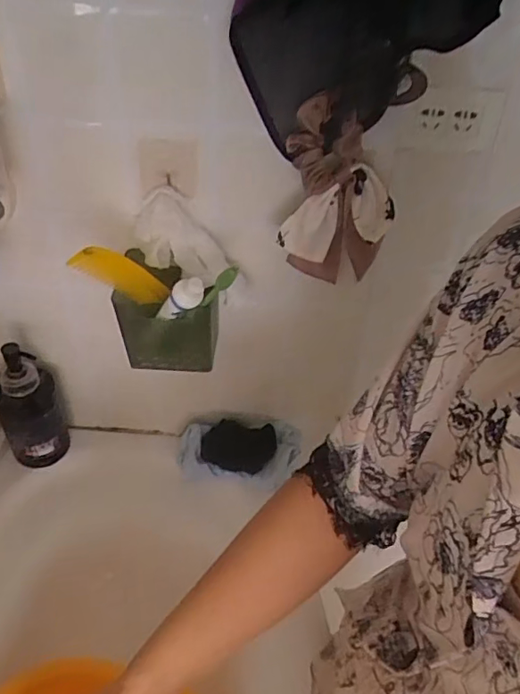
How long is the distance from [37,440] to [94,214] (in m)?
0.308

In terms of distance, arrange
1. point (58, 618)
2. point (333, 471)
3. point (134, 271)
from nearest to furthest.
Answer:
point (333, 471)
point (134, 271)
point (58, 618)

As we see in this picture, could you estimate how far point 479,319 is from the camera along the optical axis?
0.963 feet

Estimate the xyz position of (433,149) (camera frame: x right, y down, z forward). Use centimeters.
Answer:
(20.8, -23.6, 67.2)

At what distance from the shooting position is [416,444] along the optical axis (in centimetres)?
35.0

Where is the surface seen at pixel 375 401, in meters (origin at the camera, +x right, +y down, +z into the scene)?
(0.079, 0.038, 0.384)

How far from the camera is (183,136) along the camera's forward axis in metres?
0.581

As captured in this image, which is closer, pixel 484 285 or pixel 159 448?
pixel 484 285

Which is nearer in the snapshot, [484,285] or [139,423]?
[484,285]

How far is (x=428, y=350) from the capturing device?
13.08 inches

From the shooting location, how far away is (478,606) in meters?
0.258

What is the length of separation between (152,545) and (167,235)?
0.419 m

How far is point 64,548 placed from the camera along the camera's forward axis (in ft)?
2.372

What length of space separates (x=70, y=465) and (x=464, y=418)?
627 millimetres

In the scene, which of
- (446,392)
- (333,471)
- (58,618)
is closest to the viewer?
(446,392)

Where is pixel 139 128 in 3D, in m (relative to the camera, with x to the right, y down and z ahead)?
(-0.126, -0.228, 0.587)

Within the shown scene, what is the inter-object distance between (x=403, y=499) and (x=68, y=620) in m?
0.473

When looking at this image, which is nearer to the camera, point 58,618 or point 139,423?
point 58,618

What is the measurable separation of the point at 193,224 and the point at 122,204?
0.288 feet

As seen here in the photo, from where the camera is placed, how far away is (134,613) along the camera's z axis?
2.233ft

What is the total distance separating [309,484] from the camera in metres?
0.436

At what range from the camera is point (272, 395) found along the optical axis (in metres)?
0.765

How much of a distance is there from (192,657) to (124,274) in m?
0.356
